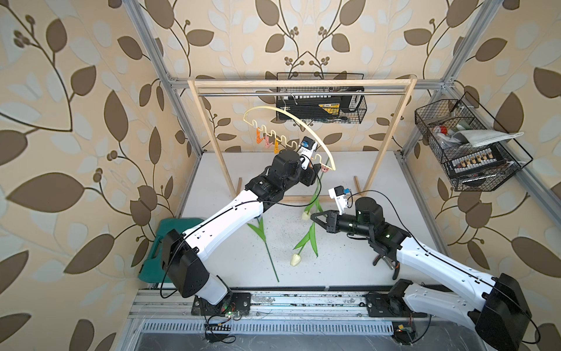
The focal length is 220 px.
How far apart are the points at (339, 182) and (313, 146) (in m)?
0.52
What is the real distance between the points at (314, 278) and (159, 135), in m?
0.86
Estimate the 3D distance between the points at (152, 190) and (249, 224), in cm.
41.8
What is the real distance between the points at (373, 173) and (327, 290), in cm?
48.1
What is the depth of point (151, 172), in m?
0.87
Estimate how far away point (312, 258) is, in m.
0.86
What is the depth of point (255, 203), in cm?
51.1
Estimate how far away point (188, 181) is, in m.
1.17
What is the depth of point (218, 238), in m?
0.46
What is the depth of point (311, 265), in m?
0.85
